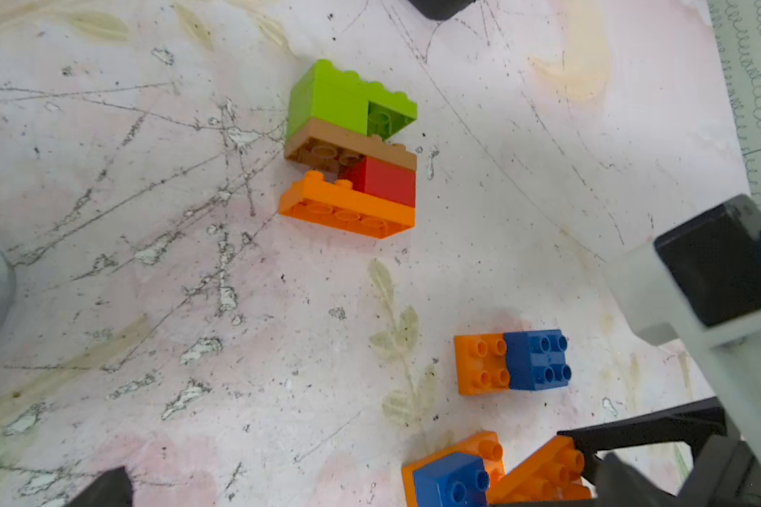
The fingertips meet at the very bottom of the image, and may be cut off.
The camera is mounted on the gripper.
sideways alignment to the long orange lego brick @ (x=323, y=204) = left: 21 millimeters
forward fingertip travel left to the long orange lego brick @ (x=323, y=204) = 142 millimeters
